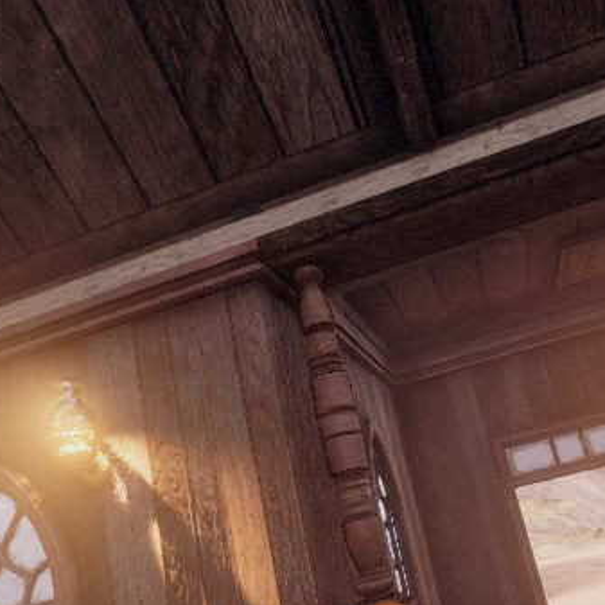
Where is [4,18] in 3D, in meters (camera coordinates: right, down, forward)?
(-1.65, -1.56, 3.79)

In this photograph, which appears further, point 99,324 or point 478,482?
point 478,482

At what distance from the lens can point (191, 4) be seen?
361 centimetres

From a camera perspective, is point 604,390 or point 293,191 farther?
point 604,390

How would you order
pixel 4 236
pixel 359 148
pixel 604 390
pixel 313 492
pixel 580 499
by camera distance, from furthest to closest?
pixel 580 499 > pixel 604 390 > pixel 4 236 > pixel 359 148 > pixel 313 492

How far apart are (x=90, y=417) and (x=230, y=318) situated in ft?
3.76

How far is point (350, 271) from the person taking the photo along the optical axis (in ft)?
13.3

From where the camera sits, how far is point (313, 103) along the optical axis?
3729 millimetres

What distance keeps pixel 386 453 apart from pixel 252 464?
2404 millimetres

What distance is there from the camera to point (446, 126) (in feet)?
12.0

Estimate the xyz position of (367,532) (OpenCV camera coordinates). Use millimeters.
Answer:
(368, 1302, 3067)

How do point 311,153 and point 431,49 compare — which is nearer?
point 431,49

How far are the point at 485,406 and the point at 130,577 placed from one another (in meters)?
4.71

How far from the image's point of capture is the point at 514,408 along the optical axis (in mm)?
6631

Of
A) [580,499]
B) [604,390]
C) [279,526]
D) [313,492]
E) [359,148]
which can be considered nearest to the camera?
[279,526]

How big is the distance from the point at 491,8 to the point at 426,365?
449cm

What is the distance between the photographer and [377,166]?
381cm

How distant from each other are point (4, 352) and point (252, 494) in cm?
207

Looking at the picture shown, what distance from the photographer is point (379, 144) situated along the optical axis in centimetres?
377

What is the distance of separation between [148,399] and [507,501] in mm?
4500

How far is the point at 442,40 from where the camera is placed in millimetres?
3485

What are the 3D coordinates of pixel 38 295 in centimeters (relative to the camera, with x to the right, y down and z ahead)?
(-177, -1, 425)

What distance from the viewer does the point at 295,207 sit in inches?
147
